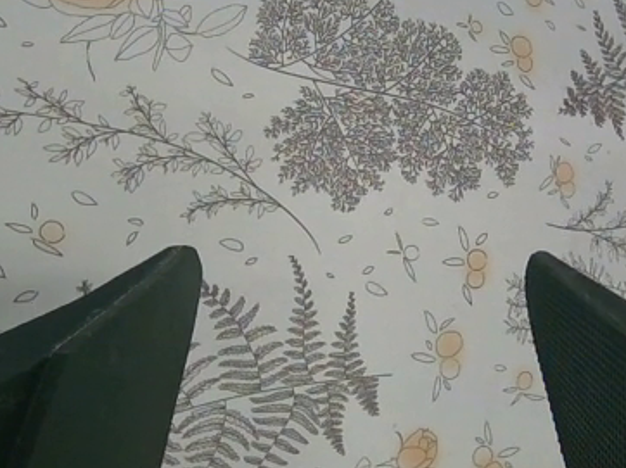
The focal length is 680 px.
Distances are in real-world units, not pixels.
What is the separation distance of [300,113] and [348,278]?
0.065 m

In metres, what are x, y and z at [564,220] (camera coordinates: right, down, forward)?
(0.113, -0.006, 0.298)

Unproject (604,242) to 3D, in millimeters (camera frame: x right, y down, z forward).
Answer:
(135, 4, 307)

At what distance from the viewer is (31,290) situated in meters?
0.221

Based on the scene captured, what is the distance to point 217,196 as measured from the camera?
24.1 centimetres

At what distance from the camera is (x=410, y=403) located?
272 millimetres

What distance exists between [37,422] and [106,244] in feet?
0.493

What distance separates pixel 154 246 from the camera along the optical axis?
23.4cm

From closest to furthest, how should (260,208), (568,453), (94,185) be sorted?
(568,453) < (94,185) < (260,208)

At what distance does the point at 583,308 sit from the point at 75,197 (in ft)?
0.554

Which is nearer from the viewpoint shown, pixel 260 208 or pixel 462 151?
pixel 260 208

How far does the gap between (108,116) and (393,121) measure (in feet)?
0.350

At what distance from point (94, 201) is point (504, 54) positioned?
17.7 cm

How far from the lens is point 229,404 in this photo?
24.5 centimetres

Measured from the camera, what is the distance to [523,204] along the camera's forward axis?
28.9cm

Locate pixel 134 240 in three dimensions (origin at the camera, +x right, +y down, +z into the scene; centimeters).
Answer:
(-5.9, 0.2, 23.1)

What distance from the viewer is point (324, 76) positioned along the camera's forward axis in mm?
254

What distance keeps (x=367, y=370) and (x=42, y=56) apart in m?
0.160

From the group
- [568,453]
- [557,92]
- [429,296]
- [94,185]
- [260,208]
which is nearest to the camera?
[568,453]

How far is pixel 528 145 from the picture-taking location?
29.0cm

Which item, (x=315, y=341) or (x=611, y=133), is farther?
(x=611, y=133)

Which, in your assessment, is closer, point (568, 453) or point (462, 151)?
point (568, 453)

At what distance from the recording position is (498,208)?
28.5 centimetres
